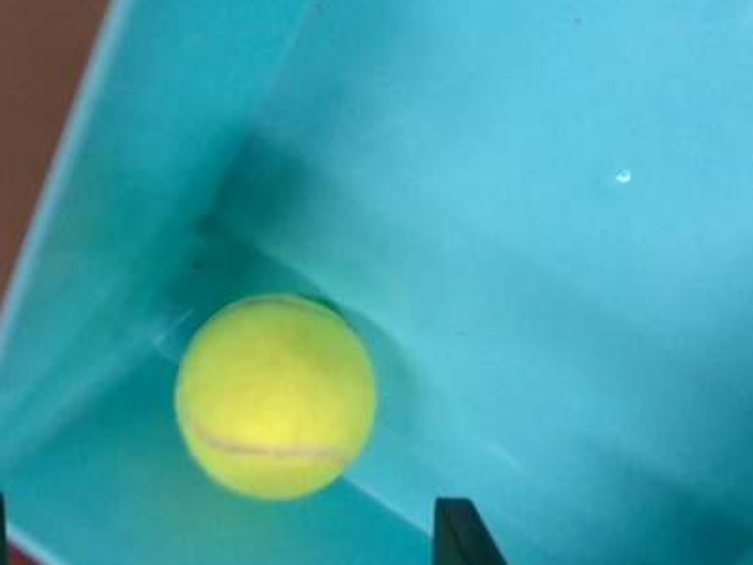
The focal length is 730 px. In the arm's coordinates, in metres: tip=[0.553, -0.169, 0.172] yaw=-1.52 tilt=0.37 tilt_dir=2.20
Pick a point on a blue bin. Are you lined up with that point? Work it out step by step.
Blue bin: pixel (573, 130)
Spot straight below the gripper: (356, 283)
Offset right in the image ≈ 0.077 m
Offset up in the image ≈ 0.067 m
Image right, in the arm's axes = (cos(yaw), sin(yaw)) = (cos(-1.52), sin(-1.52)) = (0.051, -0.999)
Image up, in the arm's axes = (-sin(yaw), cos(yaw)) = (0.999, 0.051)
Move = offset right · image right + offset up · image up = 0.077 · (0.051, -0.999) + 0.067 · (0.999, 0.051) = (0.071, -0.074) m
Goal = tip + move = (0.553, -0.169) + (0.071, -0.074) = (0.624, -0.243) m
Length of the move = √(0.071² + (-0.074)²) = 0.103 m
Lined up (within 0.02 m)? 0.103 ≥ 0.02, so no
